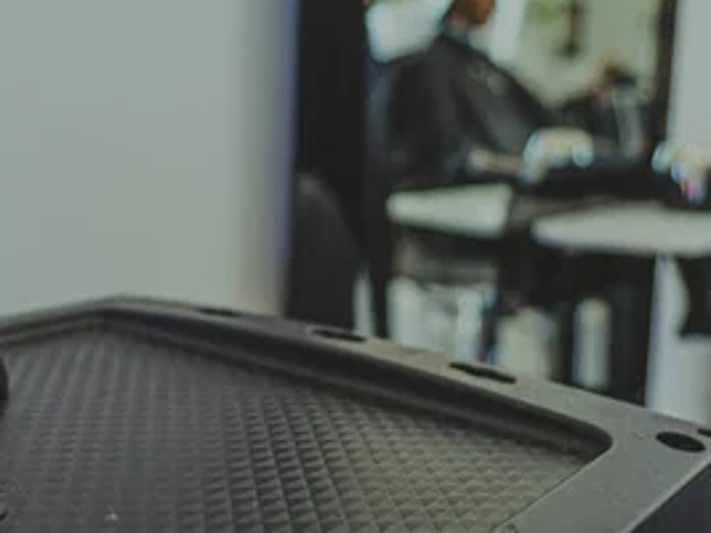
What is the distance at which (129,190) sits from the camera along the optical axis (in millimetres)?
849

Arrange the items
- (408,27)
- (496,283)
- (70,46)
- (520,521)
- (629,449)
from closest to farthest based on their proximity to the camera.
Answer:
1. (520,521)
2. (629,449)
3. (70,46)
4. (408,27)
5. (496,283)

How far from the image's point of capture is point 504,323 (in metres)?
1.43

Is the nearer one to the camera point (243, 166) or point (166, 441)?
point (166, 441)

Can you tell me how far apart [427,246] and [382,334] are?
0.54 ft

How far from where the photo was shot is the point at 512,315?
144 cm

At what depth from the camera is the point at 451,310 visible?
51.6 inches

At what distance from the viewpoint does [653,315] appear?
1532 mm

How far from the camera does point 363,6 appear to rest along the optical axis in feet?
3.36

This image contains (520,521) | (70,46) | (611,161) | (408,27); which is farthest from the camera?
(611,161)

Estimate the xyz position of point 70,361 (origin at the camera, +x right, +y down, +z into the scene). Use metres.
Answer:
(-0.18, 0.06, 0.63)

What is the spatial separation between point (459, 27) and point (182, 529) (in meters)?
1.03

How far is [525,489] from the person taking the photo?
0.46 m

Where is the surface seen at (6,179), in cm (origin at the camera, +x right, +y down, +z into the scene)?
(-27, -7, 75)

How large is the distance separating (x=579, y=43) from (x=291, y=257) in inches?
38.5

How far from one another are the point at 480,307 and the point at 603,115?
0.61m

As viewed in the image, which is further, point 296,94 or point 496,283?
point 496,283

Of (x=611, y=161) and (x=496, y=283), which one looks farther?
(x=611, y=161)

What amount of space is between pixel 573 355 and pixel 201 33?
875mm

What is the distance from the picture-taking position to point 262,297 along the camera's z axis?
1.00 metres

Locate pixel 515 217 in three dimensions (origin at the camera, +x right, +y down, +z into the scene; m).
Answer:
(0.22, -0.07, 1.40)

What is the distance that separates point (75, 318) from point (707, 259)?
1.13 meters

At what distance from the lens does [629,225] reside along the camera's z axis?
145 cm
